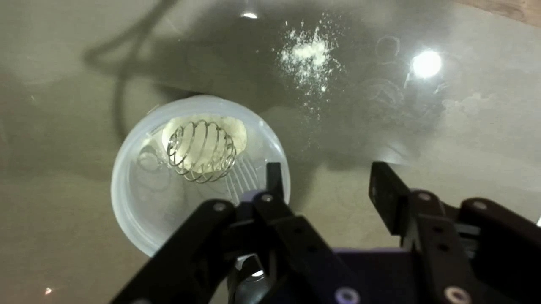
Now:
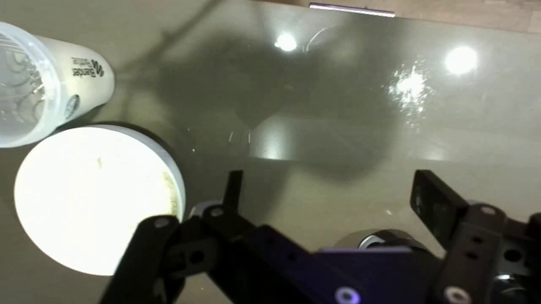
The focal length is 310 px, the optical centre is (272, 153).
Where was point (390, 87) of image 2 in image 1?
[285, 52]
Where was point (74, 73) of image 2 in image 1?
out of view
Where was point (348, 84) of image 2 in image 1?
[225, 39]
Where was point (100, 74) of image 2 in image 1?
out of view
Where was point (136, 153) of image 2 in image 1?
out of view
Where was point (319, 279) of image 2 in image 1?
on the gripper
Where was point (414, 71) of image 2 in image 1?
[318, 35]
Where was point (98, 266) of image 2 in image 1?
out of view
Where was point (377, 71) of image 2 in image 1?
[267, 26]
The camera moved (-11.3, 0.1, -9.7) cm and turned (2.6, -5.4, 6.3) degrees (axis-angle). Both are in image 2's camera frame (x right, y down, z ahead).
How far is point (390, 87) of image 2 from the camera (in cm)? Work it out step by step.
Match in image 1: (285, 52)
Lens distortion: small
Without the rotation = (285, 52) rotated by (-2.6, 5.4, -6.3) degrees = (304, 64)
Parallax in x = 304 − 390 = -86 px
Pixels from centre = 304 − 272 = 32 px
Depth = (focal length × move right − pixels from centre × move ahead) / parallax = (310 × (-11.3) − 32 × (-9.7)) / (-86) = (-3503 − (-310.4)) / (-86) = -3192.6 / (-86) = 37.1 cm
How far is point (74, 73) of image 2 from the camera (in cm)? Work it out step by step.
Match in image 1: out of view, so can't triangulate
Depth ≈ 26.5 cm
